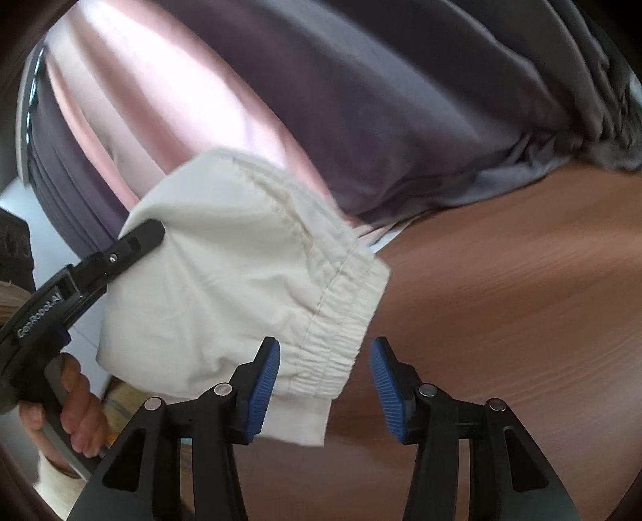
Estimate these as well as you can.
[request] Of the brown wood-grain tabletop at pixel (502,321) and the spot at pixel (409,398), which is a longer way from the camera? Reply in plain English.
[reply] That would be the brown wood-grain tabletop at pixel (502,321).
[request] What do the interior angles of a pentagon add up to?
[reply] 540 degrees
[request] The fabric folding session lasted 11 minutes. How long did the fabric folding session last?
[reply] It lasted 11 minutes.
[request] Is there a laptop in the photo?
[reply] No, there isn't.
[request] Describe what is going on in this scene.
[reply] A cream piece of fabric with a gathered elastic edge lies over a brown wood-grain surface, with pink and dark grey fabric behind it. A hand at the left holds a black gripper up to the cream fabric. The two blue-padded jaws of another gripper reach in from the bottom.
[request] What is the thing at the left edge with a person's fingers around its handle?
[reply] A black hand-held gripper
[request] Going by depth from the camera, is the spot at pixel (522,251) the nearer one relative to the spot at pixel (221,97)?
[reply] yes
